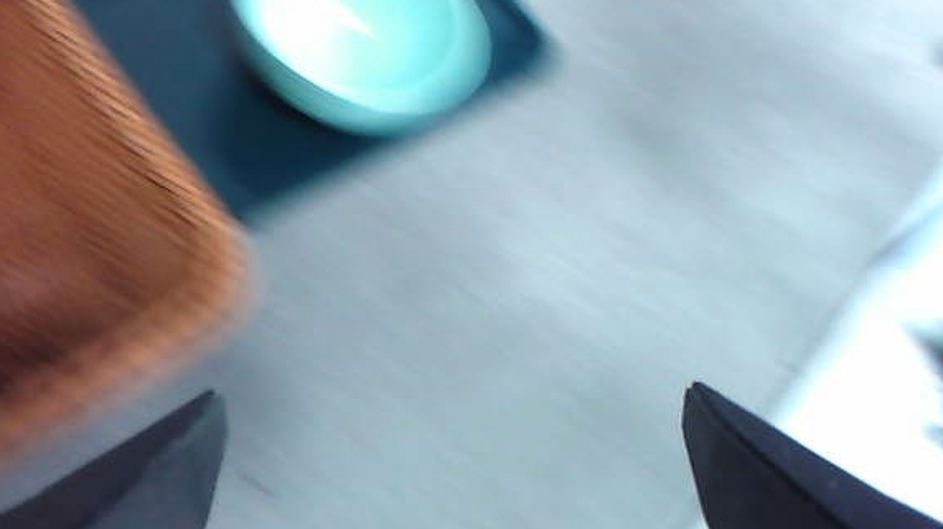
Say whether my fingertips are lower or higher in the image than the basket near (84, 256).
lower
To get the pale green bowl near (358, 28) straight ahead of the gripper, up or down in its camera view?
up
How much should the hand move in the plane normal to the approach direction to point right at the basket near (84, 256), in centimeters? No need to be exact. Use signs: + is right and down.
[-16, 5]
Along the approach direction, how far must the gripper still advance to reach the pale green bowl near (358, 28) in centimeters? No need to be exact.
34
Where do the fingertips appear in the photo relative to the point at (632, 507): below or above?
above
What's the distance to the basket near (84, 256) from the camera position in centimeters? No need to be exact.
32
